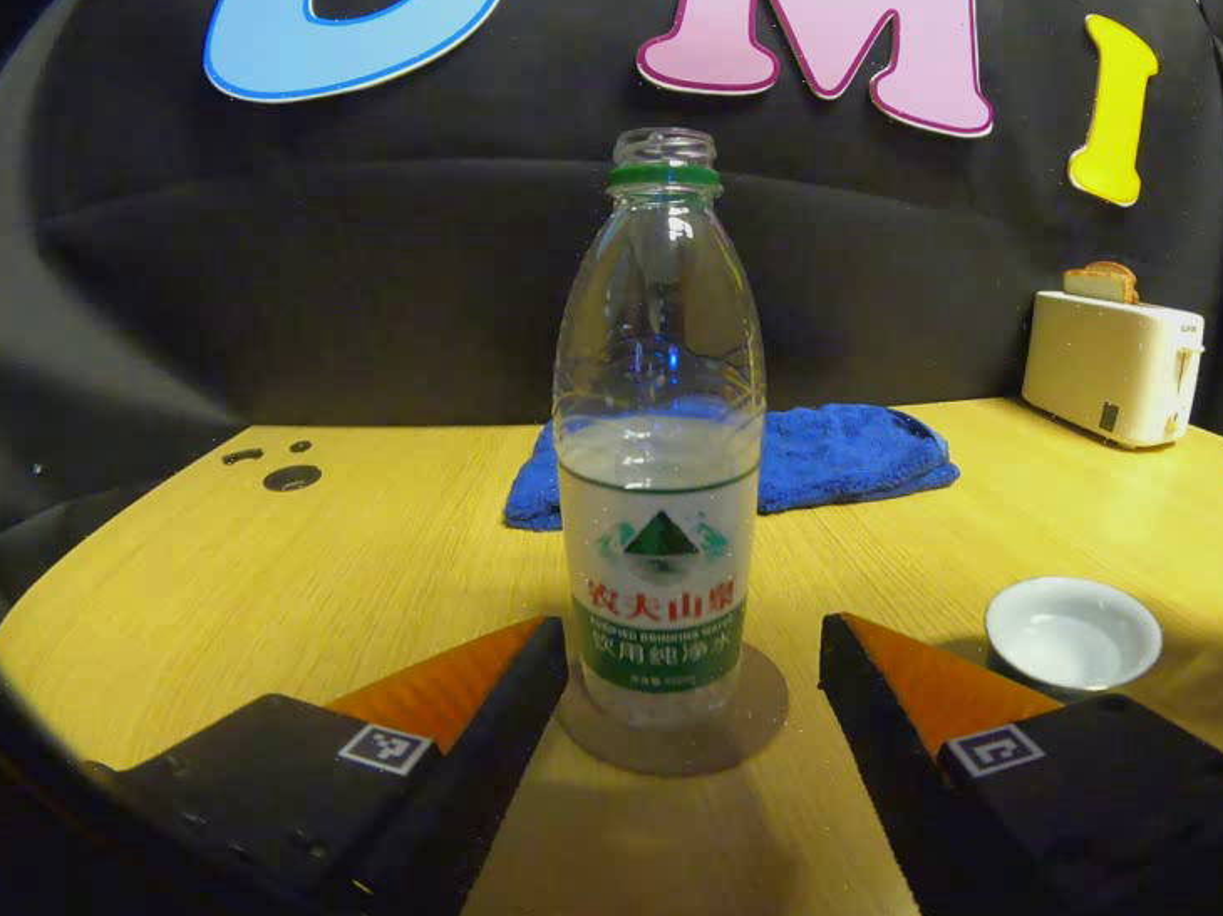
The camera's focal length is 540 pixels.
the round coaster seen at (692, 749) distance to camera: 15.4 centimetres.
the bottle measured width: 5.5 centimetres.
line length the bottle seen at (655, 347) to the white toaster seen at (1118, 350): 55.9 centimetres.
